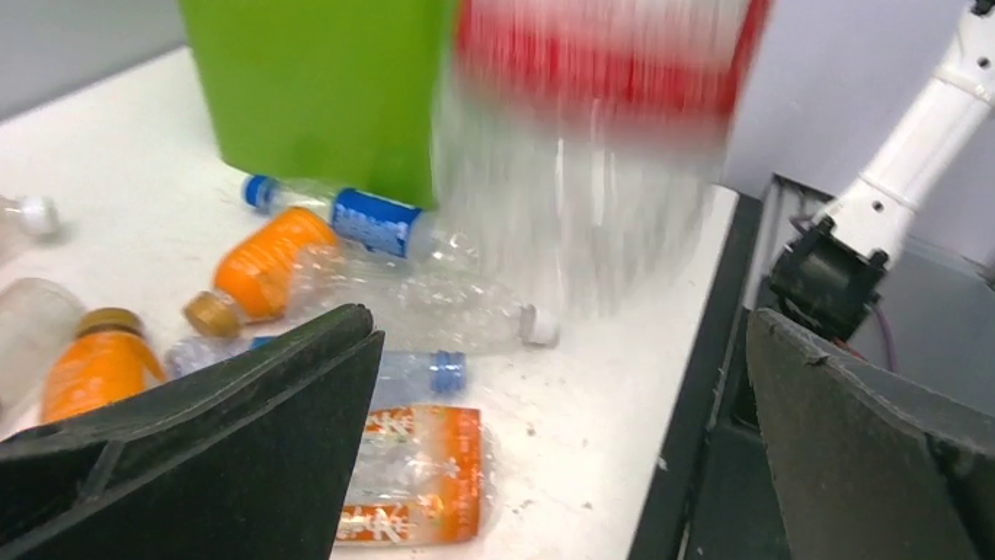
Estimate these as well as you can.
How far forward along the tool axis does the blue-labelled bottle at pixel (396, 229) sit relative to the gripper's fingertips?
26.9 cm.
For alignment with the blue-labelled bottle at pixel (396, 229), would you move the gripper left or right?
Left.
